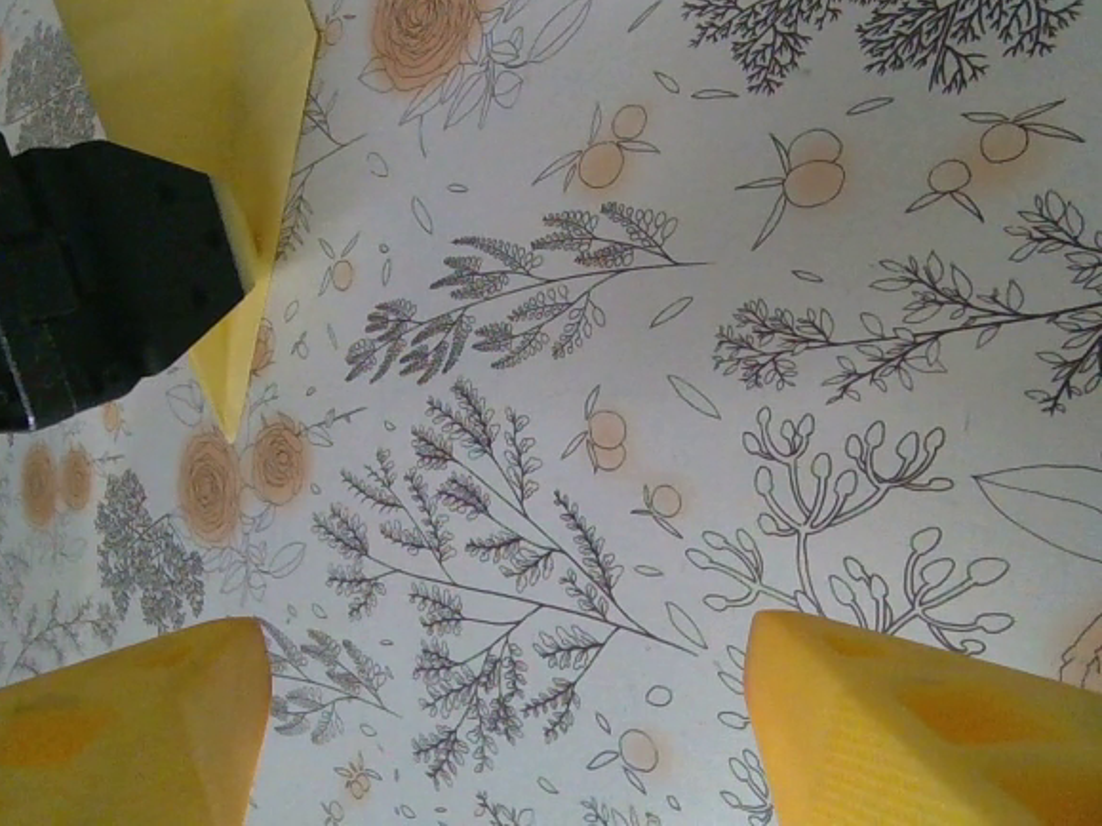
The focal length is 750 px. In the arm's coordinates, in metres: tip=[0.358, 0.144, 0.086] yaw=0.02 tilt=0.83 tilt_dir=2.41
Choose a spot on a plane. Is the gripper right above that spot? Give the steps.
Plane: at (189, 27)
Spot straight below the gripper: (727, 568)
Gap right in the picture ≈ -0.172 m
Gap up in the picture ≈ 0.168 m
Picture right, in the arm's axes = (cos(yaw), sin(yaw)) = (cos(0.02), sin(0.02)) = (1.000, 0.020)
Picture up, in the arm's axes = (-sin(yaw), cos(yaw)) = (-0.020, 1.000)
Move = gap right * picture right + gap up * picture up = -0.172 * (1.000, 0.020) + 0.168 * (-0.020, 1.000) = (-0.175, 0.165) m
Target = tip + move = (0.358, 0.144) + (-0.175, 0.165) = (0.183, 0.309) m
Length of the move = sqrt((-0.175)^2 + 0.165^2) = 0.241 m
Lined up (within 0.02 m)? 0.241 >= 0.02, so no
